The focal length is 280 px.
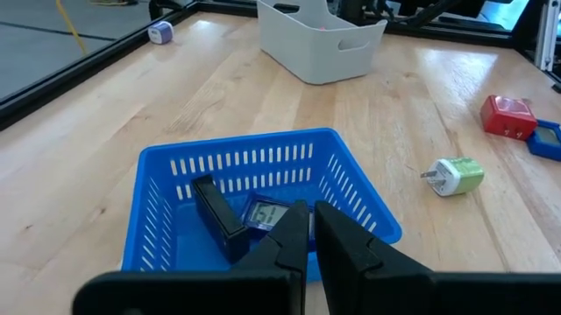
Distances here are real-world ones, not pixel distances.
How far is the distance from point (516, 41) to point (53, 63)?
2.908 meters

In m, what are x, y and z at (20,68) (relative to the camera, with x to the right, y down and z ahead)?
(-1.993, -0.697, 2.136)

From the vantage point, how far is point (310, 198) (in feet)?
0.846

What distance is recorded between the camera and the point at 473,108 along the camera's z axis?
1.330 feet

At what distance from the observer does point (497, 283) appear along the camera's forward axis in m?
0.035

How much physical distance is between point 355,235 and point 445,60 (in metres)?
0.588

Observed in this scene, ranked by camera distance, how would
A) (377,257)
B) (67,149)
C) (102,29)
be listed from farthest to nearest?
(102,29) → (67,149) → (377,257)

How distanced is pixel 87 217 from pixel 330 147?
20.9 centimetres

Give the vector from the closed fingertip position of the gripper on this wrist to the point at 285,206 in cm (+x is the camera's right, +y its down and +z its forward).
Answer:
(-0.8, 1.9, 12.4)

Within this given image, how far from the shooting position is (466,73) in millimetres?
501

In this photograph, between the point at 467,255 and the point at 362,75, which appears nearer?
the point at 467,255

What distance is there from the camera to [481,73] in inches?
19.75

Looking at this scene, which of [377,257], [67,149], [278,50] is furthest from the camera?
[278,50]

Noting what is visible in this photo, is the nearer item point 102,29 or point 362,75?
point 362,75

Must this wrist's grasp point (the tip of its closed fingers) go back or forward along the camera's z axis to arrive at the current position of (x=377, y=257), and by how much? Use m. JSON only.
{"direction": "back", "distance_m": 0.046}

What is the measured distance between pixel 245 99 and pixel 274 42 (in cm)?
13.8

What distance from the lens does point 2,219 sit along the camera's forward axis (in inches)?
8.82

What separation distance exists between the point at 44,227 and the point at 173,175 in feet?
0.358

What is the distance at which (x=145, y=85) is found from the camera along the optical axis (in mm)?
398

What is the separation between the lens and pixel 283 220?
8.6 centimetres

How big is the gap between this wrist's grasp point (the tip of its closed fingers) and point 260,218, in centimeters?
12.2

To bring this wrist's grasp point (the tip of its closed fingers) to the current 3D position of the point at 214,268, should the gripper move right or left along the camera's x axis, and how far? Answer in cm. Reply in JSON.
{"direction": "left", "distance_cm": 6.0}

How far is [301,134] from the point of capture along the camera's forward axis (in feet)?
0.782

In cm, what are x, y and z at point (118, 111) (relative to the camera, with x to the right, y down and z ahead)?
(-20.2, -6.0, 34.6)

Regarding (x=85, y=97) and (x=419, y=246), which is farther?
(x=85, y=97)

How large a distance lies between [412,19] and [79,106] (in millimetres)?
666

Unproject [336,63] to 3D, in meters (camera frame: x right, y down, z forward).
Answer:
(0.077, -0.141, 0.411)
